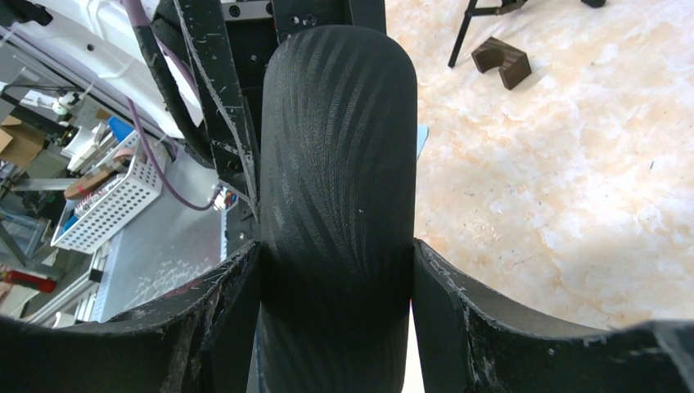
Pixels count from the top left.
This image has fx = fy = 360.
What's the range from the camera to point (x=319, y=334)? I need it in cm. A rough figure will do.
12
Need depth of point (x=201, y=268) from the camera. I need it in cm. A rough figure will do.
57
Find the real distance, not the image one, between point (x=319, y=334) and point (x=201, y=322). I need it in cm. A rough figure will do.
5
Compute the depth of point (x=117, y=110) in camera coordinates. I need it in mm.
786
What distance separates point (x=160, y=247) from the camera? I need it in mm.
680
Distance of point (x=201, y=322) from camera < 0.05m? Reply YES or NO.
NO
